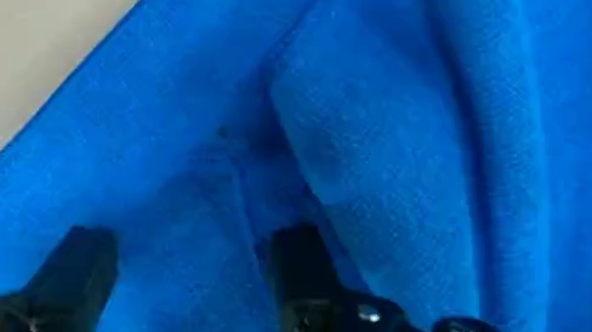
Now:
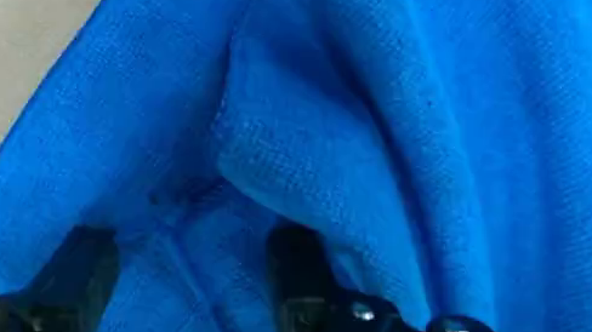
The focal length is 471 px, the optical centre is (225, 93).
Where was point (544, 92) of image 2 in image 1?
out of view
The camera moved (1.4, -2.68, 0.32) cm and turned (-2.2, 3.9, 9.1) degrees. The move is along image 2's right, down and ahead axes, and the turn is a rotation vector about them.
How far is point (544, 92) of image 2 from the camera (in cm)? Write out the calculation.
Same point in image 1: out of view, so can't triangulate
Estimated depth ≈ 16.4 cm
